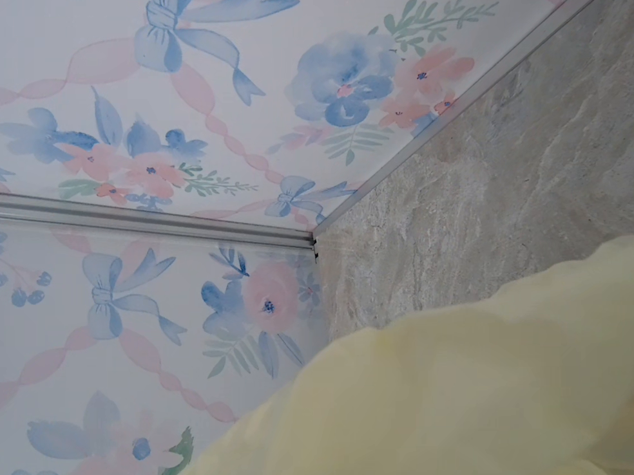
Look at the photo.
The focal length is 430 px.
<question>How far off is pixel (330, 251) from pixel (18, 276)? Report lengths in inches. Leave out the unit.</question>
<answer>20.5</answer>
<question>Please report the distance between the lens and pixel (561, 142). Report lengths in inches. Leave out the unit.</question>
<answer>18.2</answer>
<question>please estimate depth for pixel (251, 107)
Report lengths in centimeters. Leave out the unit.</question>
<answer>59.2</answer>
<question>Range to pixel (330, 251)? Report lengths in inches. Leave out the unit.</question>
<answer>34.0</answer>
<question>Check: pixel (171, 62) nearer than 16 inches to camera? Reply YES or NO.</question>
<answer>NO</answer>
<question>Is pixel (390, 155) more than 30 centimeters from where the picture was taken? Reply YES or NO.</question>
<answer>YES</answer>
